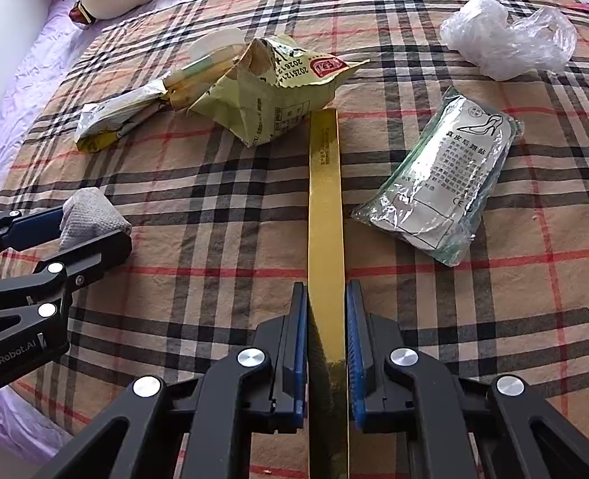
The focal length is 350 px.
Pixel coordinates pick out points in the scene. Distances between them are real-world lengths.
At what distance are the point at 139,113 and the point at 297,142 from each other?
11.5cm

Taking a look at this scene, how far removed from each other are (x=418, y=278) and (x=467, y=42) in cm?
13.1

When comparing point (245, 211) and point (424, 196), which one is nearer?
point (424, 196)

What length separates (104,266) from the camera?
0.150 m

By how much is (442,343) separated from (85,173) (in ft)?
0.789

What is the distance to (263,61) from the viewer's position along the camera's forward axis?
0.493 feet

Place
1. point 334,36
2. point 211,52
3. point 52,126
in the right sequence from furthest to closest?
point 52,126 > point 334,36 > point 211,52

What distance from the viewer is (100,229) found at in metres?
0.149

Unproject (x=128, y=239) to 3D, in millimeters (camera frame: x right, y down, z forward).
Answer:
(-83, 2, 158)

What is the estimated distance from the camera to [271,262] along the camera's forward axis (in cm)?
15.1

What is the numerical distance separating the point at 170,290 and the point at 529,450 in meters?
0.154

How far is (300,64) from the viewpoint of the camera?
149 mm

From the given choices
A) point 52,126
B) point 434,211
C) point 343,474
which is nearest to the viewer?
point 343,474

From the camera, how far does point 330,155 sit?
14.2 centimetres

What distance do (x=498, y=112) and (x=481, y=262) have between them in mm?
80

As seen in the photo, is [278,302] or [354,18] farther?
[354,18]

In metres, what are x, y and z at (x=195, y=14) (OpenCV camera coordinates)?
(-0.103, -0.214, 0.273)

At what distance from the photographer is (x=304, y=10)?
232 millimetres

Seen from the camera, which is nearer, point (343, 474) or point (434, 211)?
point (343, 474)

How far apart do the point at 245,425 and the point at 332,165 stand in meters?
0.104

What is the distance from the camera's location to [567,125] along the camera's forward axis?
140 millimetres

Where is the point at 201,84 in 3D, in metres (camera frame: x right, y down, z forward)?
(-0.057, -0.089, 0.183)

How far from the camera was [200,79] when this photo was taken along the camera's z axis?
0.182m
